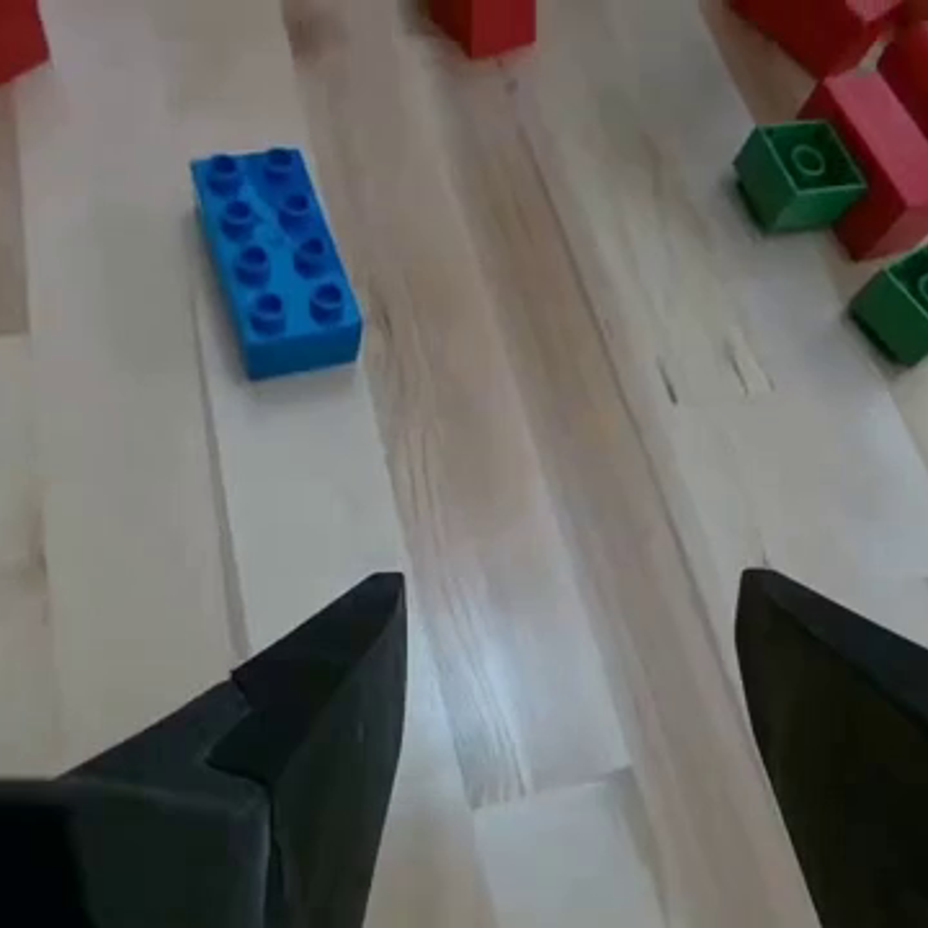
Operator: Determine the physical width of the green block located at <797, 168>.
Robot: 1.6 in
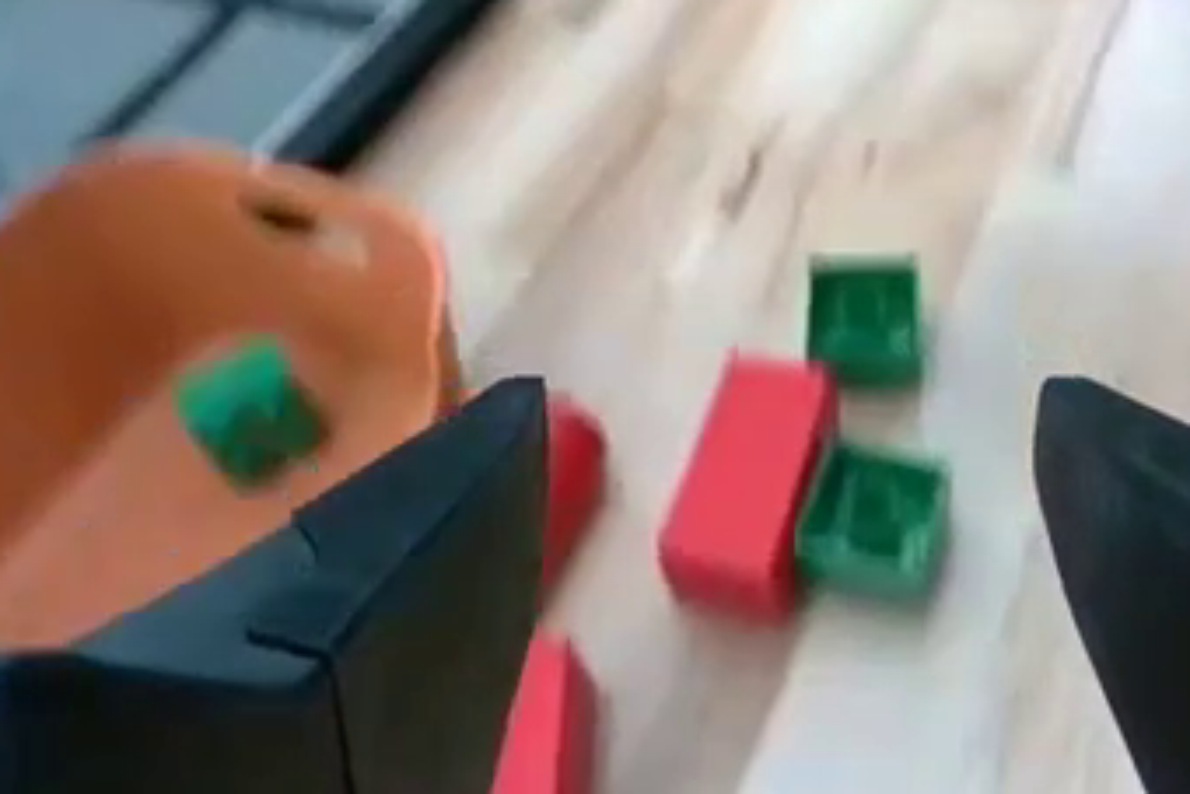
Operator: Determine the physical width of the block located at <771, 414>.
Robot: 1.2 in
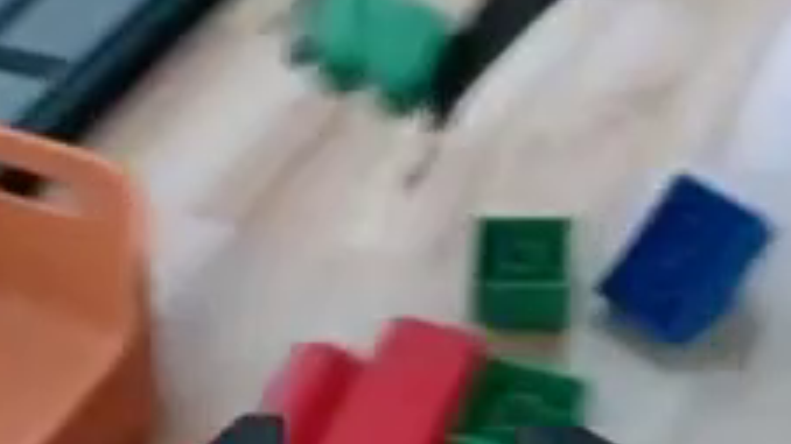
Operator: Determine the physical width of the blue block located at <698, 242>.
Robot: 1.4 in
